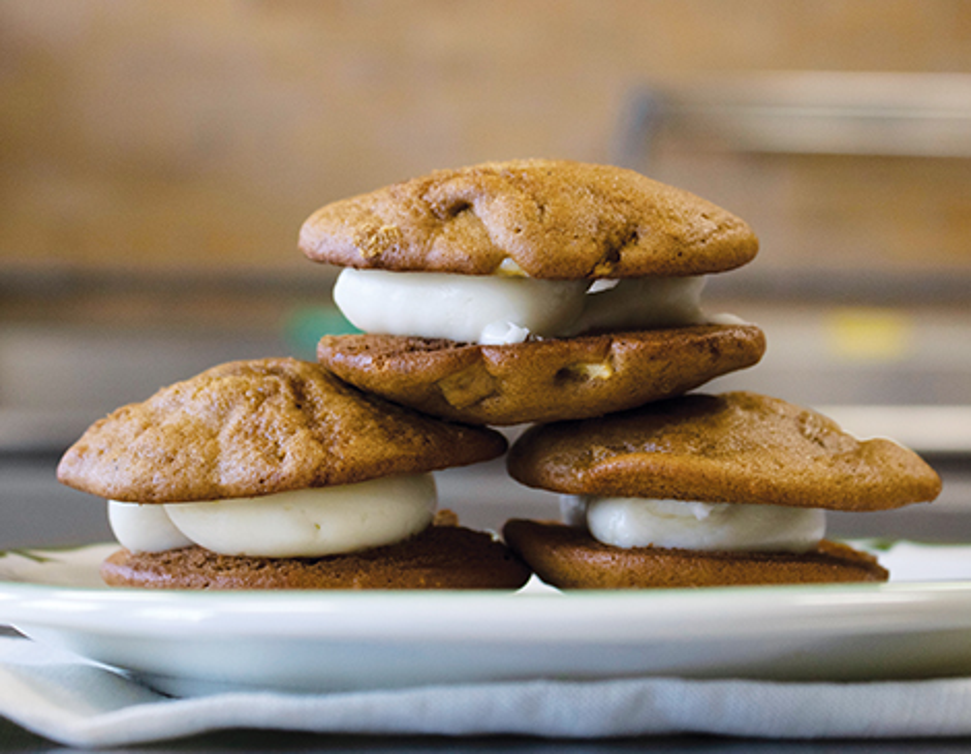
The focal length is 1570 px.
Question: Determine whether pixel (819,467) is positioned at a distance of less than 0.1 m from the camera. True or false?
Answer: False

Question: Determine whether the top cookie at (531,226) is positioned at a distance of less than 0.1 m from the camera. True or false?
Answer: False

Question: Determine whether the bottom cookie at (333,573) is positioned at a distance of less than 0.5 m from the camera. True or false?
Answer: True

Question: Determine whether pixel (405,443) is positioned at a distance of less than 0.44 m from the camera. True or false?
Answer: True

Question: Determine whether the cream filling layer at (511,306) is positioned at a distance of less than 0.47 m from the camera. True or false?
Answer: True

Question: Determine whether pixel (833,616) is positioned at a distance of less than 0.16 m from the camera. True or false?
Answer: False

